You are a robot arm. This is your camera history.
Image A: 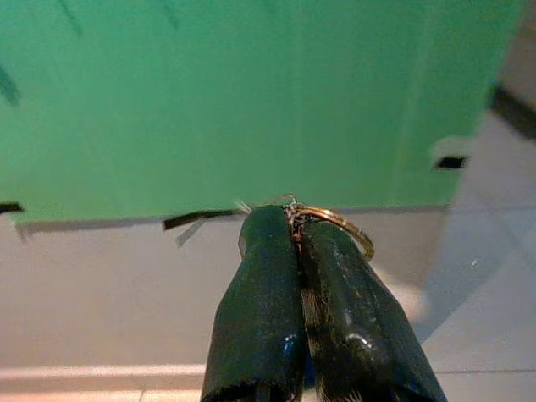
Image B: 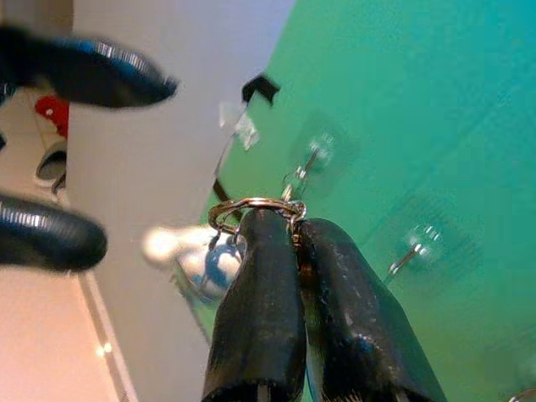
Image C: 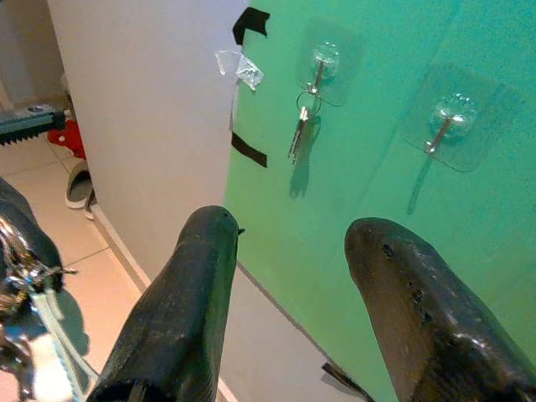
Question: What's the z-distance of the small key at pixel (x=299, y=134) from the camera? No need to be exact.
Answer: Approximately 29 centimetres.

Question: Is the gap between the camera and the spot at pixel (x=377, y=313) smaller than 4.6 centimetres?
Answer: No.

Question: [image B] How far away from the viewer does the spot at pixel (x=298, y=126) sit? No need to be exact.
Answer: The depth is 27 centimetres.

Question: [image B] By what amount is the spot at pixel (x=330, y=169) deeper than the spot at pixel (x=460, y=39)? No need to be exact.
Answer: By about 7 centimetres.

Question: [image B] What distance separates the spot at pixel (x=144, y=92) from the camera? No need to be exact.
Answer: I'd estimate 13 centimetres.

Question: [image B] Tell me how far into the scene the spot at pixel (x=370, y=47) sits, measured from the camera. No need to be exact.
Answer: About 22 centimetres from the camera.

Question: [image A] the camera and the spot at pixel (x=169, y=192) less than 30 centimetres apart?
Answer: No.

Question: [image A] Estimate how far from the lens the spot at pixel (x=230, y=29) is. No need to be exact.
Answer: About 33 centimetres from the camera.

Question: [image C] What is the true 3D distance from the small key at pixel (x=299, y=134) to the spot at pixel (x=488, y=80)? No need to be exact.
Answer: Around 14 centimetres, point to point.

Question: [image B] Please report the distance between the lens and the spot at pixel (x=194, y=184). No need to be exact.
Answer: 42 centimetres.

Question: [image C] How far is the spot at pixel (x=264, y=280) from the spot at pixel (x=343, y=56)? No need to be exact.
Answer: 29 centimetres or so.

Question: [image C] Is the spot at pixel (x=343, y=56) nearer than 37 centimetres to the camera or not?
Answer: Yes.

